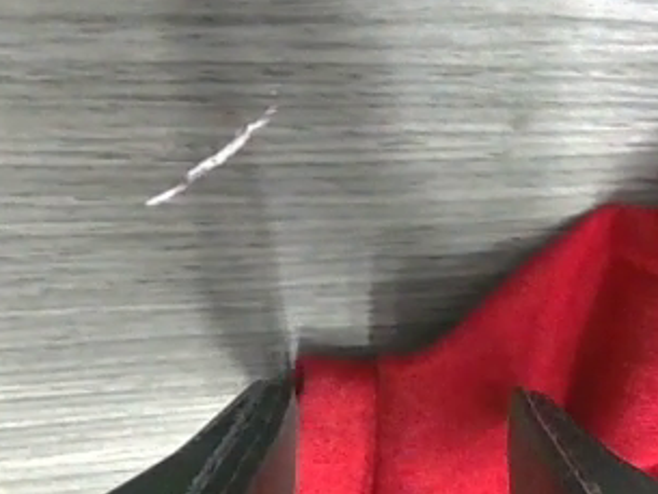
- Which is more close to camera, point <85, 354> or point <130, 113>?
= point <130, 113>
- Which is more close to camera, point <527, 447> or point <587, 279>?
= point <527, 447>
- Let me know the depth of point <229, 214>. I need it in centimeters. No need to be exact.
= 13
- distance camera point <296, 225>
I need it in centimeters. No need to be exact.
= 13
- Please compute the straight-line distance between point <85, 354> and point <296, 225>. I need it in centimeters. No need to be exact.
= 4
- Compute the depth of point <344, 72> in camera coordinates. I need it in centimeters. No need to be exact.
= 12
